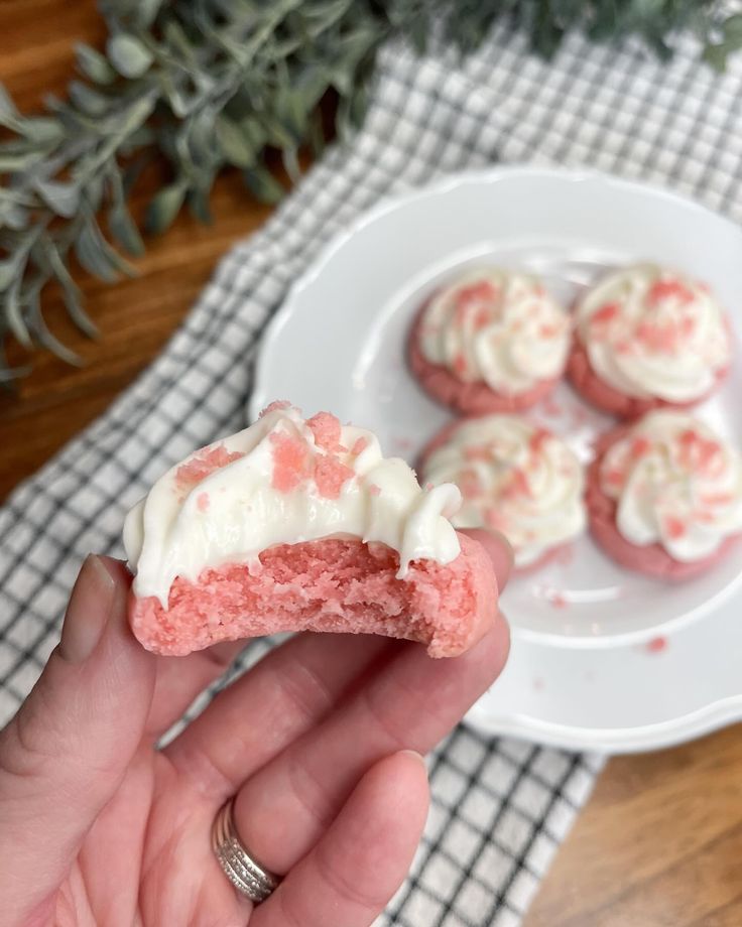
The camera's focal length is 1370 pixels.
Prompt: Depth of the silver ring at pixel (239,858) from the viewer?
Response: around 25 cm

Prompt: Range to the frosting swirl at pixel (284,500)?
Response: around 21 cm

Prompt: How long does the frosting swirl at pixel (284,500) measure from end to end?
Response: around 5 cm

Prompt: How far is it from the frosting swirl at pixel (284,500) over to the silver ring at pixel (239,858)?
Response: around 8 cm

